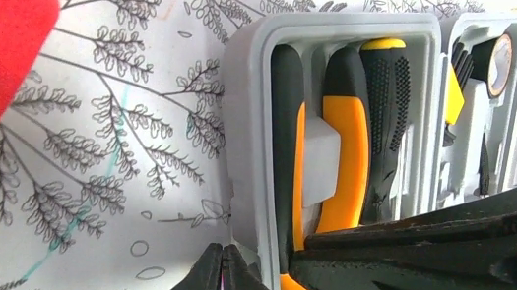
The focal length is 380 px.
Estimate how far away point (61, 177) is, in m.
0.108
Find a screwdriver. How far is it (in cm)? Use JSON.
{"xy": [383, 56], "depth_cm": 15.4}
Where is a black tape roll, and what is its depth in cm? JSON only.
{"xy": [490, 55], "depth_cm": 23.8}
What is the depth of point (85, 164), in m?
0.112
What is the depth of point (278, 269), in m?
0.136
